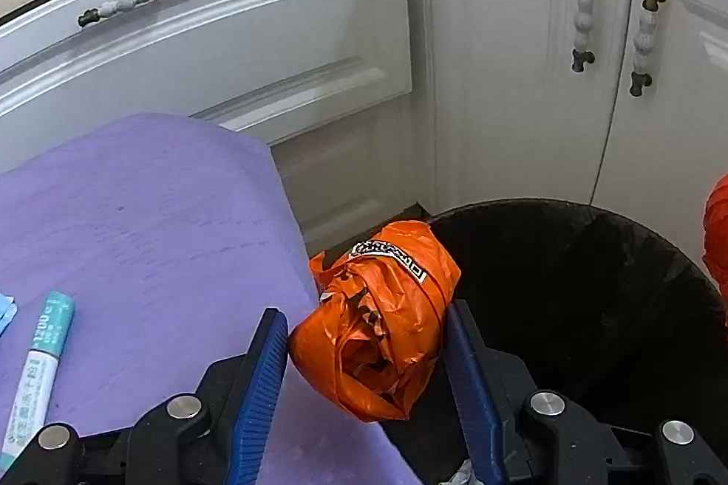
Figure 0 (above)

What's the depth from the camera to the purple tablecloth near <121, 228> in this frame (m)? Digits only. 0.230
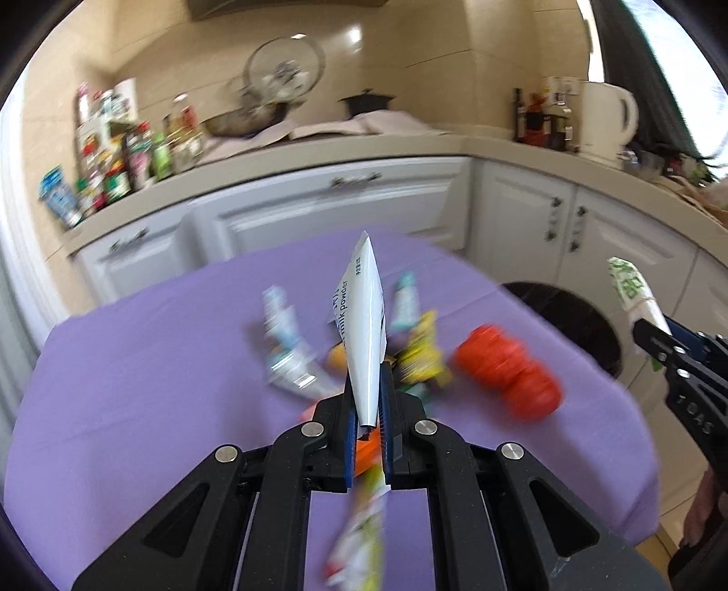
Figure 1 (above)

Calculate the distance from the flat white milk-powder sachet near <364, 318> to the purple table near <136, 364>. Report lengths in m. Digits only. 0.316
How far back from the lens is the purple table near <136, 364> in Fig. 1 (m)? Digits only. 0.248
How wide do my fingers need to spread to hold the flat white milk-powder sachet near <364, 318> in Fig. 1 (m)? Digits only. 0.019
